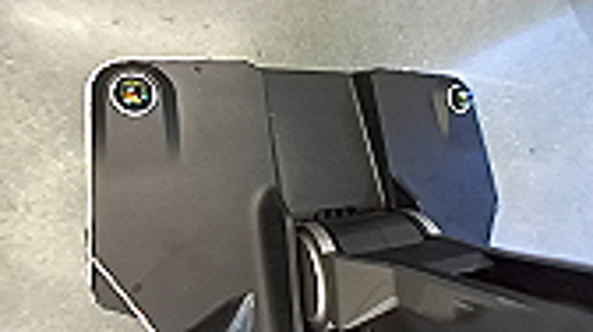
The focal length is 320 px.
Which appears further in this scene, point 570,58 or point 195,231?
point 570,58

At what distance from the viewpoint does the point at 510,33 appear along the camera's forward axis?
3.704ft

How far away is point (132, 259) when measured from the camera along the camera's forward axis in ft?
1.235

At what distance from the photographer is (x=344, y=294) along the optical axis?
33.4 cm

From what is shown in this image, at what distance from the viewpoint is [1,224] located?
1.941 feet

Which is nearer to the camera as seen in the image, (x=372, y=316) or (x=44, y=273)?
(x=372, y=316)

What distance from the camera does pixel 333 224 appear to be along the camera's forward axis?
0.392m

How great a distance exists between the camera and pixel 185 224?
0.400 metres

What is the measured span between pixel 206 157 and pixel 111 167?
0.111 metres

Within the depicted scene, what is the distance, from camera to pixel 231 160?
0.431m

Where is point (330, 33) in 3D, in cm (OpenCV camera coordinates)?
(9.1, -35.9, 86.7)

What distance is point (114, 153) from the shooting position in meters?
0.387

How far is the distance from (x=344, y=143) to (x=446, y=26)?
29.58 inches

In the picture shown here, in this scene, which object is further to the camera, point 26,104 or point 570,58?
point 570,58

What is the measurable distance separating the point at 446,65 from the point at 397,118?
1.984 feet

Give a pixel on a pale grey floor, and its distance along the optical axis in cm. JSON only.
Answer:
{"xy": [44, 178], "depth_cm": 61.9}

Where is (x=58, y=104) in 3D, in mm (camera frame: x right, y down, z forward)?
(-469, -122, 630)

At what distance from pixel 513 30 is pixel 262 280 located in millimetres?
1265
